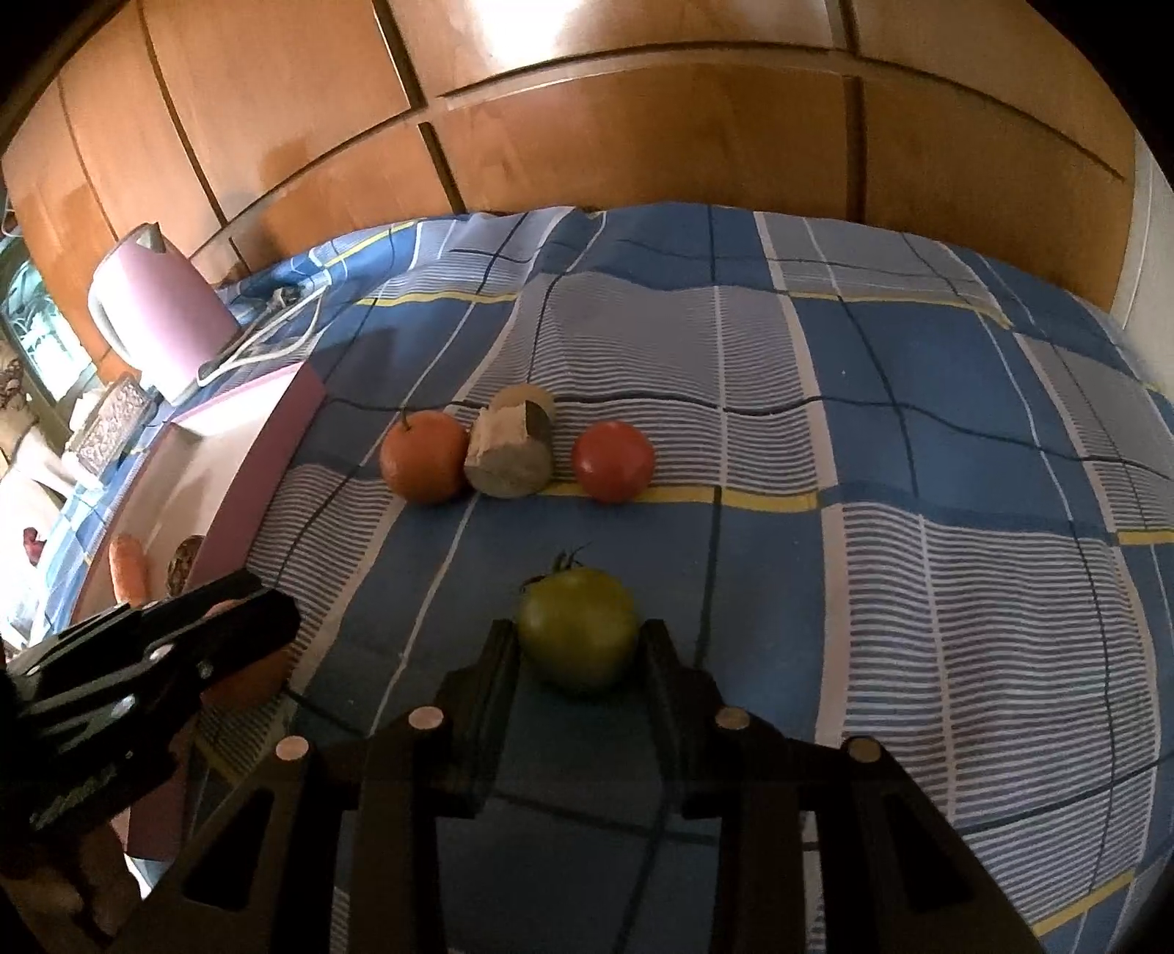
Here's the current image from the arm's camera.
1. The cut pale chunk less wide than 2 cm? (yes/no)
no
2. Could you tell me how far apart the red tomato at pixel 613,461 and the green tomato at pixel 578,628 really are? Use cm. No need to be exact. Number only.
6
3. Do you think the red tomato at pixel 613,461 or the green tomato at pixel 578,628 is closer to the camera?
green tomato
